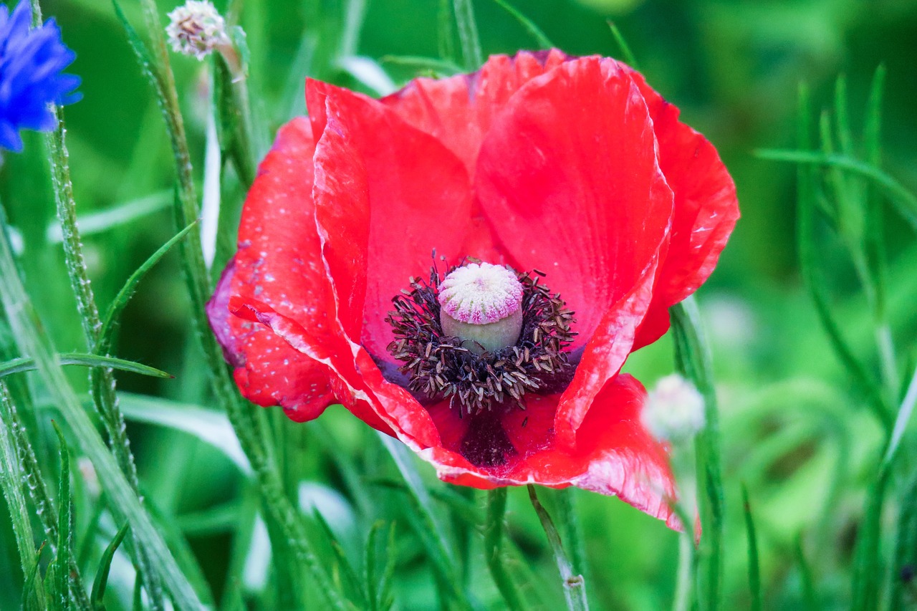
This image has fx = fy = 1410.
Width-wise, the stamen cluster comes in at 0.025 m.
The poppy seed capsule has a width of 0.012 m.
Of the stamen cluster and the curved grass blade at 130,291, nearest the camera position is the curved grass blade.
From where the picture was taken, the poppy seed capsule is about 0.193 m away.
